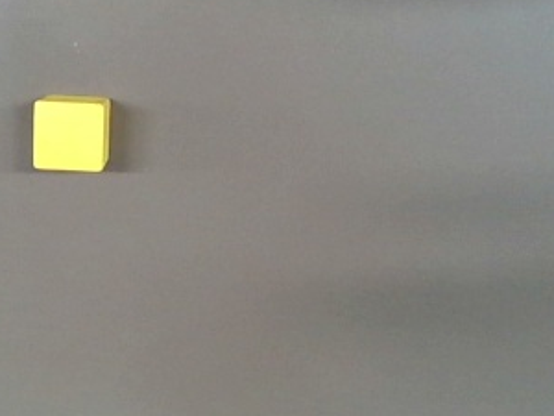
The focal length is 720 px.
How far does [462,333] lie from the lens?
624 millimetres

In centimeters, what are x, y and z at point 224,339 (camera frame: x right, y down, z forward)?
(-4.5, 10.9, 59.8)

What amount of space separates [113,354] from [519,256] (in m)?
0.34

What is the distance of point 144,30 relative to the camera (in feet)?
1.74

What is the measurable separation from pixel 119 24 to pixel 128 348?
0.865 feet

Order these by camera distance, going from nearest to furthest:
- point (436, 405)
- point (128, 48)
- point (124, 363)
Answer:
point (128, 48), point (124, 363), point (436, 405)

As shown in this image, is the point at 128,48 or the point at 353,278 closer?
the point at 128,48

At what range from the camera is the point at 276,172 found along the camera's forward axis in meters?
0.57

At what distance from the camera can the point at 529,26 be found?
569mm

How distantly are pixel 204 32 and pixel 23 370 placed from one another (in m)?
0.32

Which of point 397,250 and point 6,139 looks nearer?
point 6,139

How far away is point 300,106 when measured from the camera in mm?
560

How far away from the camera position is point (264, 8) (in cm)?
53.8

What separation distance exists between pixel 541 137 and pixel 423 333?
0.18 meters

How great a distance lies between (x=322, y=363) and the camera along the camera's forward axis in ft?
2.02

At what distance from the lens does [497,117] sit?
0.58 metres

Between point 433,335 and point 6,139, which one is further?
point 433,335

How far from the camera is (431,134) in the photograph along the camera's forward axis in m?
0.58

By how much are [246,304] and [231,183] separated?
10.1 centimetres

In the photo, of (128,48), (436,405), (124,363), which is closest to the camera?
(128,48)

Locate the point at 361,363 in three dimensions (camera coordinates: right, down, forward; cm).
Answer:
(6.8, 12.9, 61.9)

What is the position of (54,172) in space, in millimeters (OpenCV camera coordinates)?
(-176, -28, 546)

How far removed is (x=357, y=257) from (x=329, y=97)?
13.2 cm
